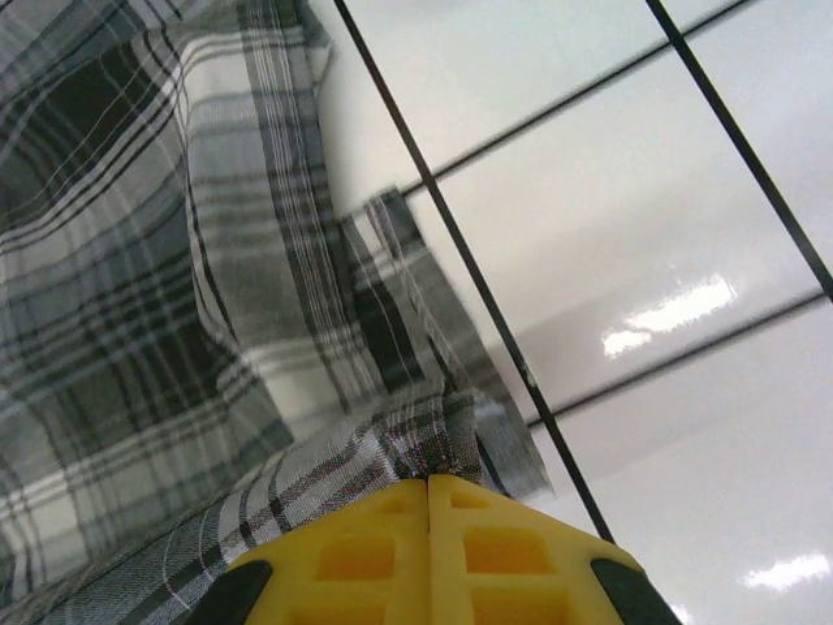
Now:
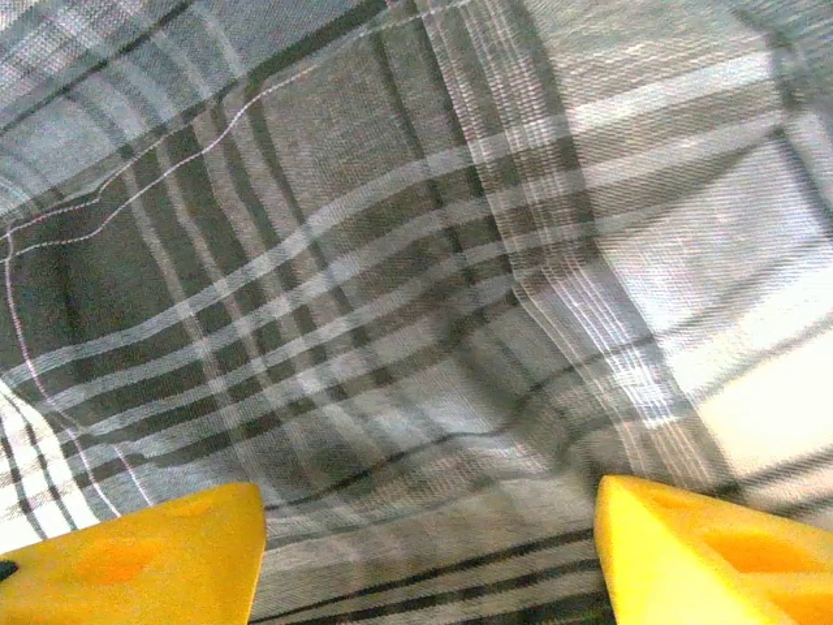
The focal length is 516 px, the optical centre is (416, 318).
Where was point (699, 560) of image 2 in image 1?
on the gripper
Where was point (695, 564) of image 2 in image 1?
on the gripper
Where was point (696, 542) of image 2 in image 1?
on the gripper
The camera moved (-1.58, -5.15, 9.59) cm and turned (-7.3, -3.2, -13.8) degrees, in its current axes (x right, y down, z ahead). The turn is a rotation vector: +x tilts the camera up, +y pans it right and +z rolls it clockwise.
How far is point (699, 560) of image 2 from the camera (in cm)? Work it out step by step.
Match in image 1: it moves with the camera, so can't triangulate
Depth by eye ≈ 6.2 cm
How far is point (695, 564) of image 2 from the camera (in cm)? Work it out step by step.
Match in image 1: it moves with the camera, so can't triangulate
Depth by eye ≈ 6.2 cm
